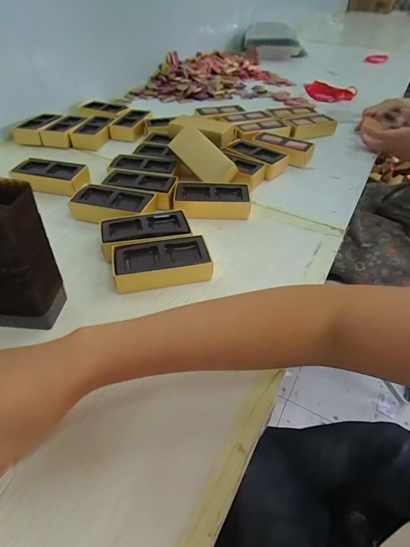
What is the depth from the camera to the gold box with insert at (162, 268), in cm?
39.8
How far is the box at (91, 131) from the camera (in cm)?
69.1
